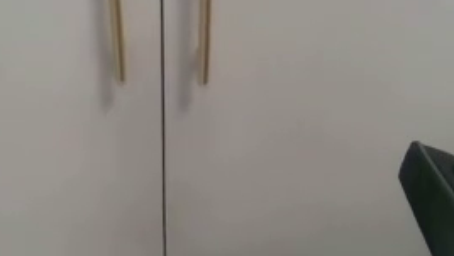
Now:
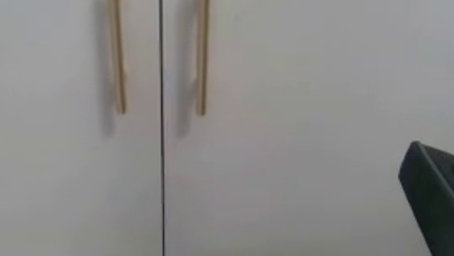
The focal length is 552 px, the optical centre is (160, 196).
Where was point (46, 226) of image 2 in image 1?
[43, 207]
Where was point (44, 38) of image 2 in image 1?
[40, 5]
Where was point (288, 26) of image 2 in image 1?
out of view
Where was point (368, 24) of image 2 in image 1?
out of view
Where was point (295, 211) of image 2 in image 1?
[300, 190]
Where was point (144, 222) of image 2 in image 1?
[144, 203]
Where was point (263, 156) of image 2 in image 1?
[267, 132]
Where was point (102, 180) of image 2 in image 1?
[100, 158]
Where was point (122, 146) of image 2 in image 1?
[122, 121]
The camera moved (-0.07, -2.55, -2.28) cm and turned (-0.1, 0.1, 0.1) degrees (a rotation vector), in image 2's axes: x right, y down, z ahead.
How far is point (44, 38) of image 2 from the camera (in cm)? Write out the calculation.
Same point in image 1: (40, 5)
Lens distortion: small
Without the rotation = (40, 5) rotated by (0.1, -0.1, -0.1) degrees = (39, 4)
Parallax in y = 4 - 38 = -34 px
Pixels from centre = 4 - 196 = -192 px
Depth = (focal length * move down - pixels from centre * move ahead) / parallax = (552 * (-2.55) - (-192) * (-2.28)) / (-34) = (-1407.6 - 437.76) / (-34) = -1845.36 / (-34) = 54.3 cm
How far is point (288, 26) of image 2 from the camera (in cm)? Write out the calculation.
Same point in image 1: out of view, so can't triangulate
Depth ≈ 52.2 cm
